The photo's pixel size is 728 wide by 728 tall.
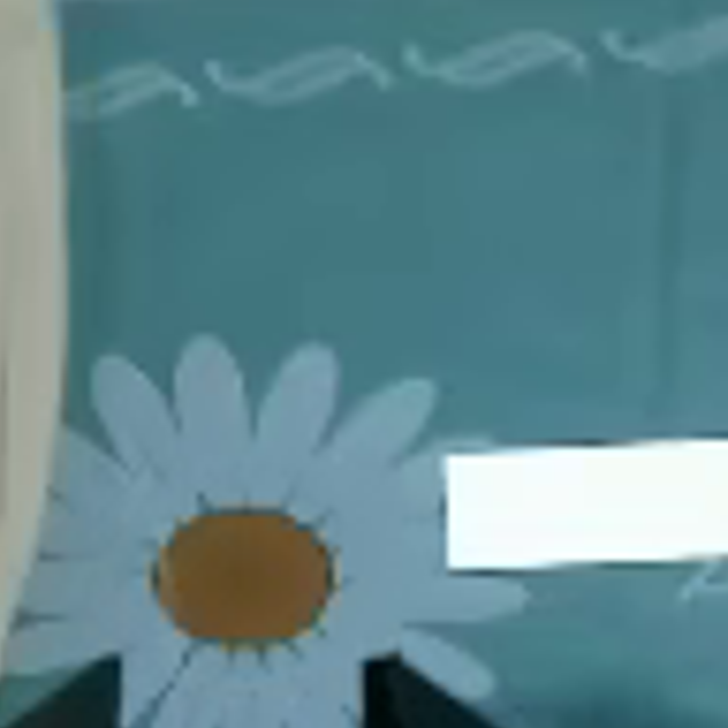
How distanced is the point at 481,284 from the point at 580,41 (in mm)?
55

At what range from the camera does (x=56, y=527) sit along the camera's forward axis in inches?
15.14

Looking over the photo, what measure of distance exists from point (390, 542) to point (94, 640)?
0.073 meters

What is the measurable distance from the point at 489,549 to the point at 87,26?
0.153 meters

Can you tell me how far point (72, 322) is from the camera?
358 millimetres

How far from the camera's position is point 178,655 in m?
0.407

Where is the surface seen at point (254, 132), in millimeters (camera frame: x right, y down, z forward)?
(-22, -45, 340)

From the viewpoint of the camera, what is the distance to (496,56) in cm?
33.8

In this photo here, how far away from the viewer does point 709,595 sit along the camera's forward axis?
41.3 centimetres

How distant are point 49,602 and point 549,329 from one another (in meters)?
0.130

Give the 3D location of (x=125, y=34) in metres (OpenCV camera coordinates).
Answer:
(-0.045, -0.062, 0.326)

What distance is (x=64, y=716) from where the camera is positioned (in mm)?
172

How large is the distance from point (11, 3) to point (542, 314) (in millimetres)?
128

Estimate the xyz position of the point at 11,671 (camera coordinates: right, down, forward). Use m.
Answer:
(-0.083, 0.073, 0.405)

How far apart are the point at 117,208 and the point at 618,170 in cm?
10.1

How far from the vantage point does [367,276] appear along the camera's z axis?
360 mm

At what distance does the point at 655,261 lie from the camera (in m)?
0.366

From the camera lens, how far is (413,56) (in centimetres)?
33.5
